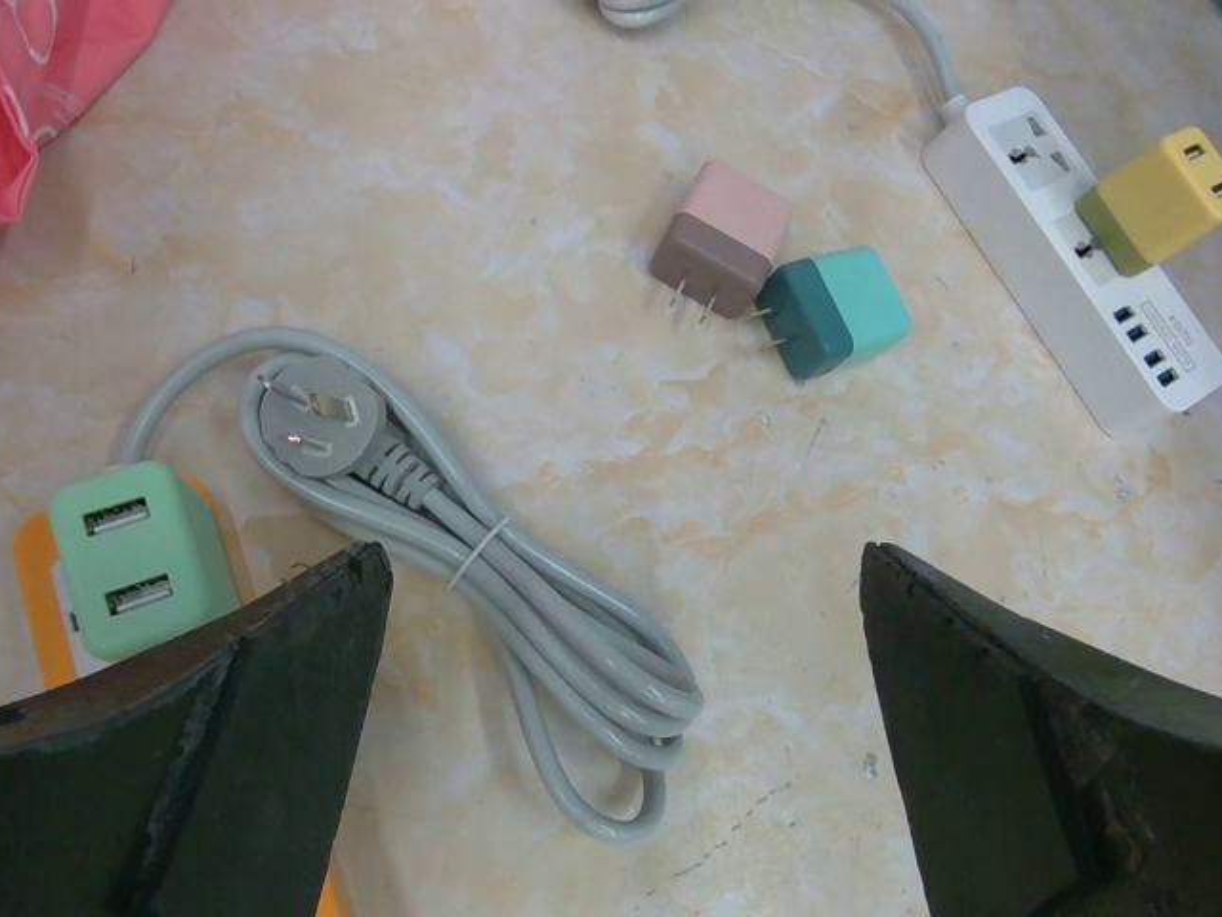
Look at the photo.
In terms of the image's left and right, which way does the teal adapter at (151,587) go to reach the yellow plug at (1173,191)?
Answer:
right
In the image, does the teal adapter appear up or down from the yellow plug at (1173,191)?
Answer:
down
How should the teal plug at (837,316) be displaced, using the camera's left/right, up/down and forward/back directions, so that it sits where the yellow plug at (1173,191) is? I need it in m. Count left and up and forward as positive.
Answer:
(-0.134, 0.051, 0.011)
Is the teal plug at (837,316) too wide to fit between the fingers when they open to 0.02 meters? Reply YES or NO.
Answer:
YES
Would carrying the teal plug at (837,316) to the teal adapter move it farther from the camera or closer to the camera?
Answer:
closer
